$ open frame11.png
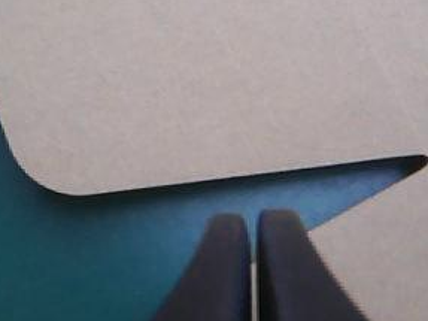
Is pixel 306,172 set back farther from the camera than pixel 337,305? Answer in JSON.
{"result": true}
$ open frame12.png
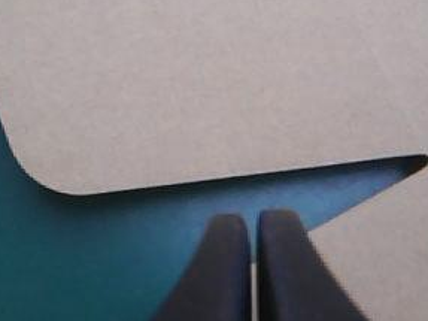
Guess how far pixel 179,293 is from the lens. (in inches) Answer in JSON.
{"result_in": 3.7}
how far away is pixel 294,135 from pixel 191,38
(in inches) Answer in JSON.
{"result_in": 1.6}
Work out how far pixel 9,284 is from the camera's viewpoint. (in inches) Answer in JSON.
{"result_in": 7.9}
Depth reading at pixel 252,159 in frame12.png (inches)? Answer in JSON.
{"result_in": 8.0}
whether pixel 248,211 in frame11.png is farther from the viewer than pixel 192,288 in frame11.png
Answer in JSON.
{"result": true}
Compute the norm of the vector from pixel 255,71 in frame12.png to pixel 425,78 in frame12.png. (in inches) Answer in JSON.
{"result_in": 1.9}
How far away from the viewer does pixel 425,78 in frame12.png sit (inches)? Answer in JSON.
{"result_in": 8.1}
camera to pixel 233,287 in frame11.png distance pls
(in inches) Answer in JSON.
{"result_in": 3.7}
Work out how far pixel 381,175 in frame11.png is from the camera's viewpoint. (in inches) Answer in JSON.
{"result_in": 8.1}
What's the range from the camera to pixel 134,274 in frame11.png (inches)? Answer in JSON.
{"result_in": 7.9}
